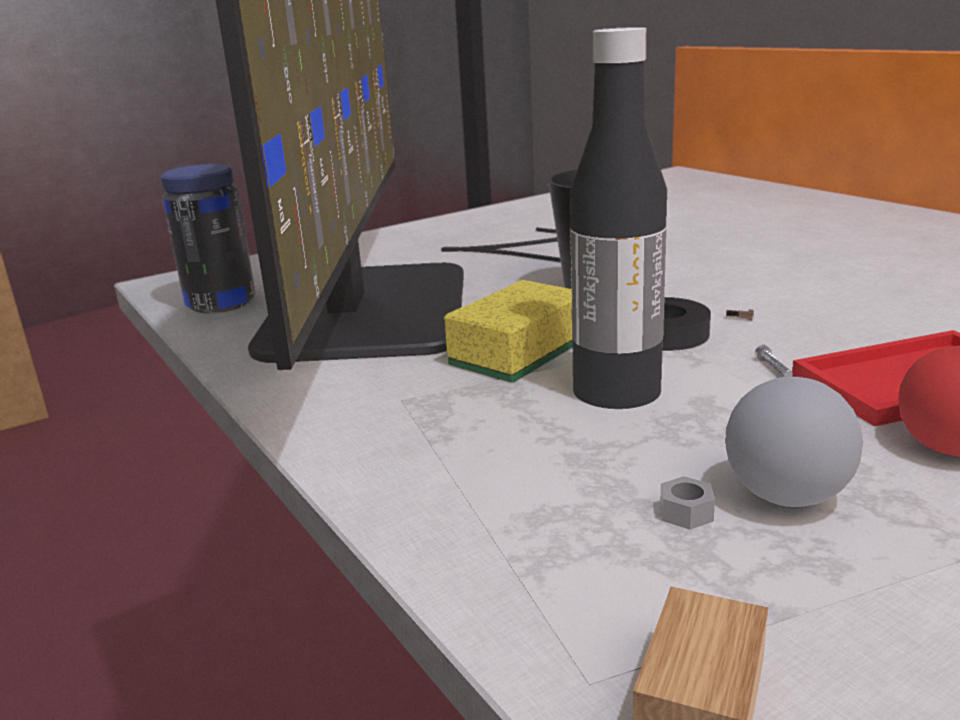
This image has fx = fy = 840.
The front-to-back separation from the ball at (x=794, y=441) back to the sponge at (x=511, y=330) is 7.1 inches.
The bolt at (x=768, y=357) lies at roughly 23.6 inches from the camera.
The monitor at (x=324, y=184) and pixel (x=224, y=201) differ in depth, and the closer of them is the monitor at (x=324, y=184).
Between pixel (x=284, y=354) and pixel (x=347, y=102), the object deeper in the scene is pixel (x=347, y=102).
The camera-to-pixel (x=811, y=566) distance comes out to 15.6 inches.
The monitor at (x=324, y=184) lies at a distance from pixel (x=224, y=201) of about 8.4 inches.
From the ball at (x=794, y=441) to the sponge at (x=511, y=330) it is 9.0 inches.
